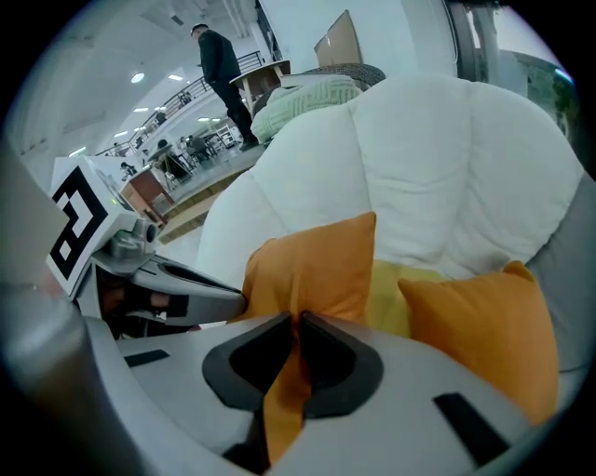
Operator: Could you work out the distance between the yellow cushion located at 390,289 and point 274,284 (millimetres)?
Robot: Around 204 mm
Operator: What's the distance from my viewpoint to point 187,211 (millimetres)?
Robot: Around 1171 mm
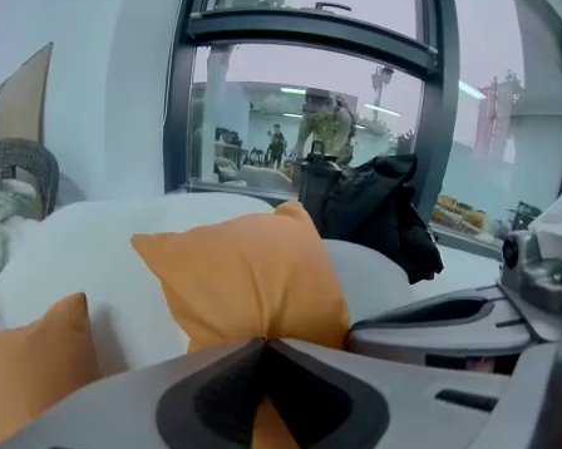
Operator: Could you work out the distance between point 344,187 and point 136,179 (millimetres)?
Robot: Around 556 mm
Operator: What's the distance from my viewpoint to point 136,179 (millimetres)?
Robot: Around 457 mm
